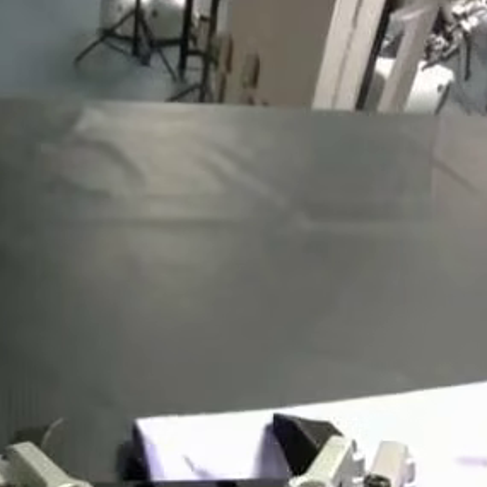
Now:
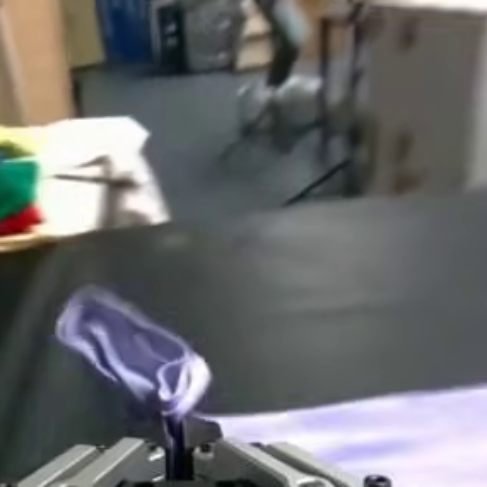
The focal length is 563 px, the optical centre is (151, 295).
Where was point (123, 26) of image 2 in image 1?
out of view
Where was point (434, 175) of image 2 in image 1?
[279, 105]
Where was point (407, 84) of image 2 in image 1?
[266, 5]
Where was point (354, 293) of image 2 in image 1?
[162, 201]
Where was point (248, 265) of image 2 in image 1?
[46, 156]
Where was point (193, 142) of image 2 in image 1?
[49, 37]
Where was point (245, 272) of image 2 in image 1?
[40, 164]
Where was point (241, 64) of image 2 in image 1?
out of view
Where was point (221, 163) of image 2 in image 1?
[75, 64]
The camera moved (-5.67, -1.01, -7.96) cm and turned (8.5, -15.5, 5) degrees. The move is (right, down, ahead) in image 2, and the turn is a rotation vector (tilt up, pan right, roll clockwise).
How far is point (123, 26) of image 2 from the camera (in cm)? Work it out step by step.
Same point in image 1: out of view, so can't triangulate
Depth by eye ≈ 745.5 cm
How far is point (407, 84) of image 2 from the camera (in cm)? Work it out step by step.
Same point in image 1: (266, 5)
Lens distortion: small
Without the rotation = (266, 5) rotated by (-8.5, 15.5, -5) degrees = (400, 68)
Shift in y = 68 - 84 = -16 px
Pixels from centre = 68 - 295 = -227 px
Depth = (focal length * move down - pixels from centre * move ahead) / shift = (563 * (-1.01) - (-227) * (-7.96)) / (-16) = (-568.63 - 1806.92) / (-16) = -2375.55 / (-16) = 148.5 cm
